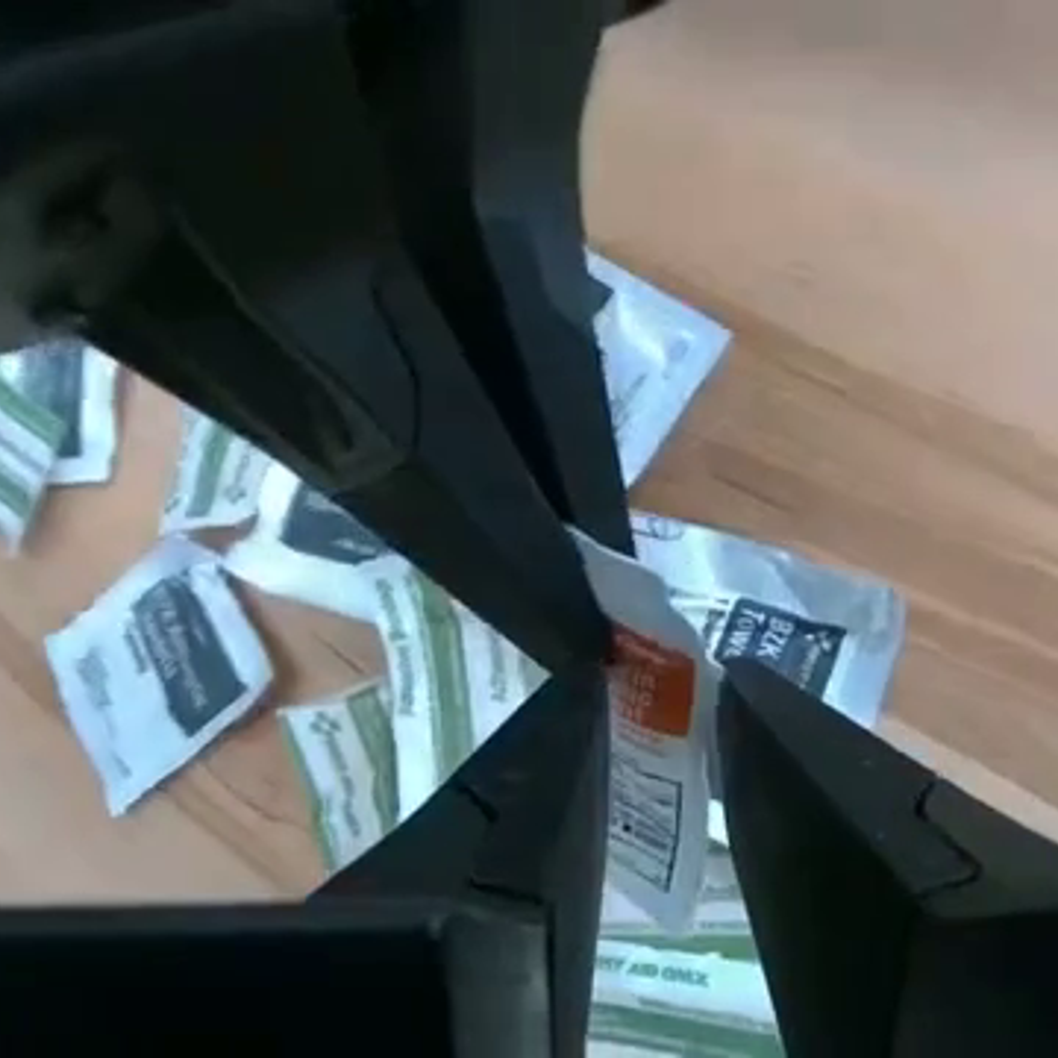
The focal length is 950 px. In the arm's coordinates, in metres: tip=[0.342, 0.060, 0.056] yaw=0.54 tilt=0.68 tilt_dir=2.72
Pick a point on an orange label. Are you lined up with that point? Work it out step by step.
Orange label: pixel (653, 674)
Where the gripper would land if lowered vertically: (798, 695)
Error right in the image ≈ -0.002 m
Error up in the image ≈ 0.002 m
Image right, in the arm's axes = (cos(yaw), sin(yaw)) = (cos(0.54), sin(0.54)) = (0.858, 0.514)
Image up, in the arm's axes = (-sin(yaw), cos(yaw)) = (-0.514, 0.858)
Move = error right * image right + error up * image up = -0.002 * (0.858, 0.514) + 0.002 * (-0.514, 0.858) = (-0.003, 0.001) m
Goal = tip + move = (0.342, 0.060) + (-0.003, 0.001) = (0.339, 0.061) m
Distance to move = sqrt((-0.003)^2 + 0.001^2) = 0.003 m
Lined up (within 0.02 m)? 0.003 < 0.02, so yes
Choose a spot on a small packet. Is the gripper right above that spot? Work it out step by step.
Small packet: pixel (157, 659)
Where the gripper would land if lowered vertically: (798, 695)
Error right in the image ≈ -0.143 m
Error up in the image ≈ 0.009 m
Image right, in the arm's axes = (cos(yaw), sin(yaw)) = (cos(0.54), sin(0.54)) = (0.858, 0.514)
Image up, in the arm's axes = (-sin(yaw), cos(yaw)) = (-0.514, 0.858)
Move = error right * image right + error up * image up = -0.143 * (0.858, 0.514) + 0.009 * (-0.514, 0.858) = (-0.127, -0.066) m
Goal = tip + move = (0.342, 0.060) + (-0.127, -0.066) = (0.215, -0.006) m
Distance to move = sqrt((-0.127)^2 + (-0.066)^2) = 0.143 m
Lined up (within 0.02 m)? 0.143 >= 0.02, so no
